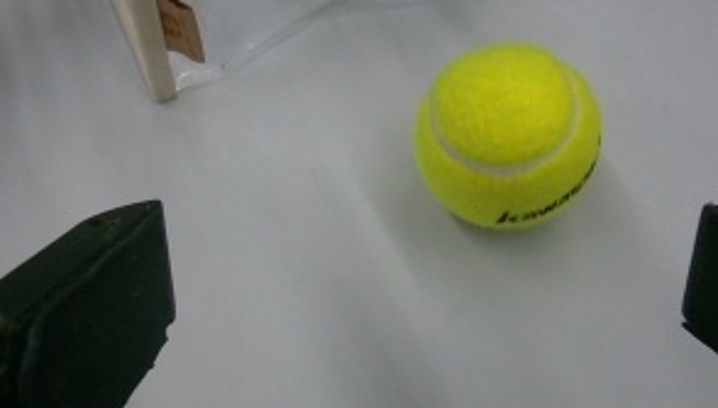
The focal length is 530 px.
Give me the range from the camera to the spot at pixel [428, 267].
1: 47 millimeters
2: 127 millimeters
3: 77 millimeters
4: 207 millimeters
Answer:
4
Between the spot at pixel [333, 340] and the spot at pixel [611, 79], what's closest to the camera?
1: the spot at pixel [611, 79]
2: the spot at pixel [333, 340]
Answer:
2
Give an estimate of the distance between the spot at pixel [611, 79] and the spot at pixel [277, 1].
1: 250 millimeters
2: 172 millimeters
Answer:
2
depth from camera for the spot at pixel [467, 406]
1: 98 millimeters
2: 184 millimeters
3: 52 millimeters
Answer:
2
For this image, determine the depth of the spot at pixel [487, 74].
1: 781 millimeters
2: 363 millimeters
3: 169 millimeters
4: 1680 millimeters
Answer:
3
